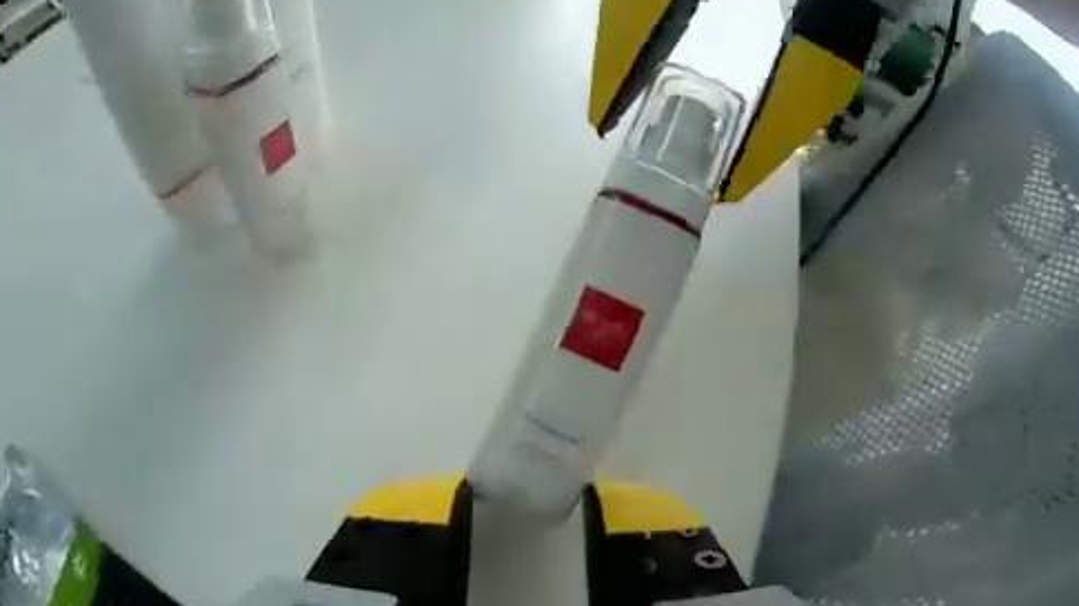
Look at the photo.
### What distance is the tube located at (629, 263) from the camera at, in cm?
10.4 cm

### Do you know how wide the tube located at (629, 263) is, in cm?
2.8 cm

